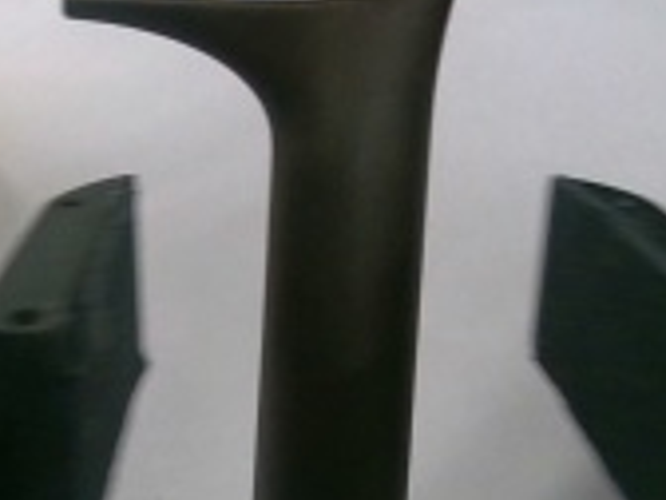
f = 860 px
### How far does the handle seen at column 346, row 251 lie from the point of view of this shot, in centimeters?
Approx. 8.3 centimeters

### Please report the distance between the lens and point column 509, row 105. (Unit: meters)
Approx. 0.336 meters

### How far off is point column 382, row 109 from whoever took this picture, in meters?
Approx. 0.082 meters

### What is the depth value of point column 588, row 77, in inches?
Approx. 14.1 inches

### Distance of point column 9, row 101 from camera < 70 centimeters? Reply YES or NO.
YES

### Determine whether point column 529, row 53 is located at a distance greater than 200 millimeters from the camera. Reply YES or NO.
YES

